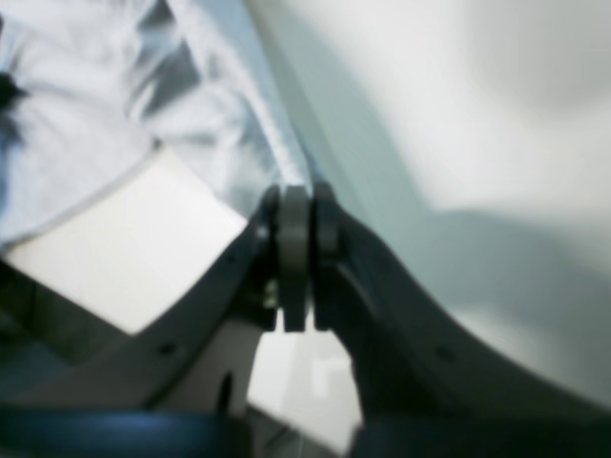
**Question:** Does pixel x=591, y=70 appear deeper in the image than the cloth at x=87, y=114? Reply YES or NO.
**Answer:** NO

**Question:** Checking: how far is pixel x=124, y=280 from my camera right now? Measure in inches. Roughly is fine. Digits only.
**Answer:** 12

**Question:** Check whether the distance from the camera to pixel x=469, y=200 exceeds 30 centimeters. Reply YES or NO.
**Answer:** NO

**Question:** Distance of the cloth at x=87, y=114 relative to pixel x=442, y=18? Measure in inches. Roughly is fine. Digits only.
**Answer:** 12

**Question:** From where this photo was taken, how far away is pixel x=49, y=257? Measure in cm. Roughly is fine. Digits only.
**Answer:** 39

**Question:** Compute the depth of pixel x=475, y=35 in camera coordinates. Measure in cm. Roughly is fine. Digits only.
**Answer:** 15

